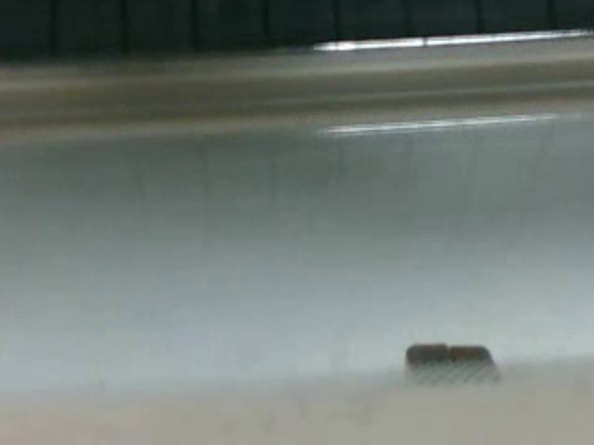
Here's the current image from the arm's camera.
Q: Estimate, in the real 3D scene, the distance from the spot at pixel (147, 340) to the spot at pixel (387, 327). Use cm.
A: 7.9
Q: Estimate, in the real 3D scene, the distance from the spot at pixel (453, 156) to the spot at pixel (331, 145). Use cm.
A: 4.2
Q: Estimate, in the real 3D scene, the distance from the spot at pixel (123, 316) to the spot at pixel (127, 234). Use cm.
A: 2.8
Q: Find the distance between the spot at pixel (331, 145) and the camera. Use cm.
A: 38.7
